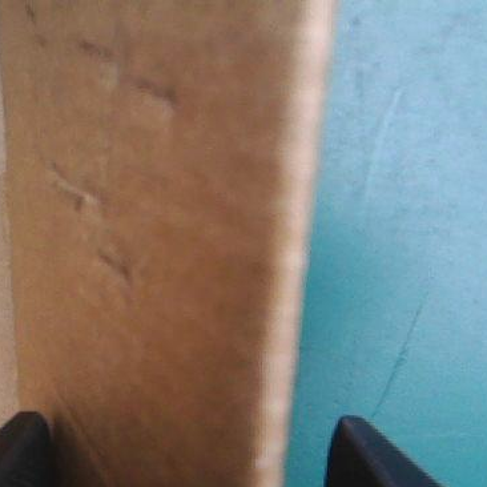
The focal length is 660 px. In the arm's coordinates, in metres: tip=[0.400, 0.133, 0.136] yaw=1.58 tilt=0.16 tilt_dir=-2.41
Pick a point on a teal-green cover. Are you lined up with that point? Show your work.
Teal-green cover: at (457, 325)
Where the gripper would land: (206, 366)
Offset right in the picture ≈ 0.061 m
Offset up in the picture ≈ 0.014 m
Picture right, in the arm's axes = (cos(yaw), sin(yaw)) = (cos(1.58), sin(1.58)) = (-0.009, 1.000)
Picture up, in the arm's axes = (-sin(yaw), cos(yaw)) = (-1.000, -0.009)
Move = offset right · picture right + offset up · picture up = 0.061 · (-0.009, 1.000) + 0.014 · (-1.000, -0.009) = (-0.015, 0.061) m
New position = tip + move = (0.400, 0.133) + (-0.015, 0.061) = (0.385, 0.194) m
Length of the move = √((-0.015)² + 0.061²) = 0.063 m
Lined up (within 0.02 m)? 0.063 ≥ 0.02, so no
